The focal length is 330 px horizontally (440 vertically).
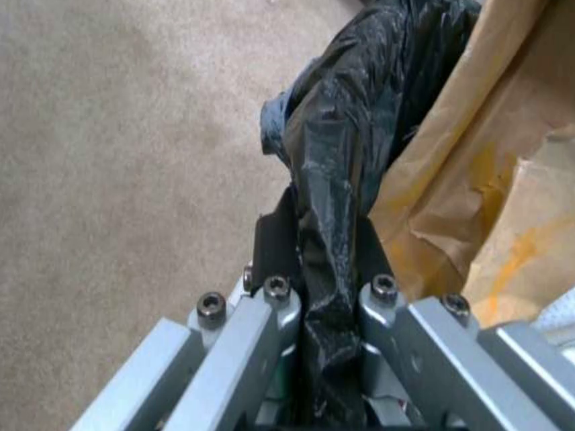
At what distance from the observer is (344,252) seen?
9.4cm

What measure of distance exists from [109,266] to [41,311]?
8.7 centimetres

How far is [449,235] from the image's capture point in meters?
0.168

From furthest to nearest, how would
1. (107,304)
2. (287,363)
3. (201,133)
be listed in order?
(201,133)
(107,304)
(287,363)

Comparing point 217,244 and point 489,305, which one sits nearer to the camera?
point 489,305

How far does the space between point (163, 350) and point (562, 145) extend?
16.1 centimetres

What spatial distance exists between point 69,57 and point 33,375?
406 millimetres

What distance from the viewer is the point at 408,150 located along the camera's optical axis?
0.488 feet

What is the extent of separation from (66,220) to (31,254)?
54mm

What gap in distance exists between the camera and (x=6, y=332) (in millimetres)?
365

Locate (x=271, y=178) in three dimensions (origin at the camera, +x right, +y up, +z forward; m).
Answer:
(-0.034, 0.058, 0.676)

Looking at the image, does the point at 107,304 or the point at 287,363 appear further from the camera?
the point at 107,304

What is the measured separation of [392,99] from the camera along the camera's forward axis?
12.9 centimetres

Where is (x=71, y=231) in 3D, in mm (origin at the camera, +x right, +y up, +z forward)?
(-298, -17, 444)

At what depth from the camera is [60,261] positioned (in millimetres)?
422

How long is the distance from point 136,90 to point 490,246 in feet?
2.004

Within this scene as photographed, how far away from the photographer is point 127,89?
592 millimetres

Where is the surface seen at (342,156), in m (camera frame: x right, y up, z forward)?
(0.017, 0.014, 0.102)

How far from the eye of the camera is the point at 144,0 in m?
0.721

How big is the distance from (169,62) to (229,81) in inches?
5.22

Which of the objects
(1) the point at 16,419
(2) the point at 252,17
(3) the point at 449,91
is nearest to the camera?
(3) the point at 449,91

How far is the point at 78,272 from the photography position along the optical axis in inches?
16.86

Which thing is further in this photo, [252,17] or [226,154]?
[252,17]
